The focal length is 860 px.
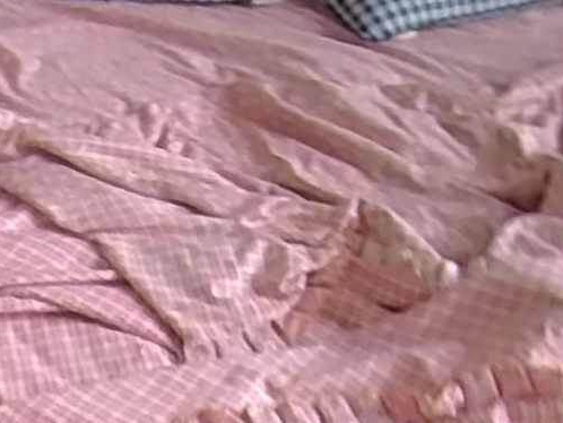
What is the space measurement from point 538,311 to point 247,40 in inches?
23.33

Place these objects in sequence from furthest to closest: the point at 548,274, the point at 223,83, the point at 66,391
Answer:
the point at 223,83 → the point at 548,274 → the point at 66,391

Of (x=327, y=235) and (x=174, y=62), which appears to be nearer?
(x=327, y=235)

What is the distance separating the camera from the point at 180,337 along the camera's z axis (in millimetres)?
678

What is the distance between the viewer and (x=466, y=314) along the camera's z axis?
2.249 feet

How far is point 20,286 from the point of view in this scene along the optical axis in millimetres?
676

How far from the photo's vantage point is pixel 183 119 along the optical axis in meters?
0.96

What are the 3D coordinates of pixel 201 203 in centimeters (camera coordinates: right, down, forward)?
(-7.5, -0.8, 80.4)

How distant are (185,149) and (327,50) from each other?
1.030 feet

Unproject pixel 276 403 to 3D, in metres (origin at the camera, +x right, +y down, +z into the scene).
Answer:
(-0.004, 0.137, 0.628)

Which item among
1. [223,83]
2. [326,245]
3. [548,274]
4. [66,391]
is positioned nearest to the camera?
[66,391]

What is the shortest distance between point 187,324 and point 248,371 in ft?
0.22

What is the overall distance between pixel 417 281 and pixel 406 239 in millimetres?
59

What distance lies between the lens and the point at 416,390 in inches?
25.44

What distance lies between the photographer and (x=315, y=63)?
1.07 metres

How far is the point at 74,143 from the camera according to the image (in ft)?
2.68

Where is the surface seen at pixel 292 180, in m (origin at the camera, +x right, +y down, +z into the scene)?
(0.011, -0.032, 0.876)

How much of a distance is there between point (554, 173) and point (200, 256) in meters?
0.36

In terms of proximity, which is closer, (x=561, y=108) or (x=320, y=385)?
(x=320, y=385)

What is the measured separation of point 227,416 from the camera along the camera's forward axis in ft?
1.98

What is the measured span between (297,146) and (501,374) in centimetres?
37.4

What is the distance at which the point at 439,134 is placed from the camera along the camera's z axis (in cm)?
96.7

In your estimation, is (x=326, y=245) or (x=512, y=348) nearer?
(x=512, y=348)
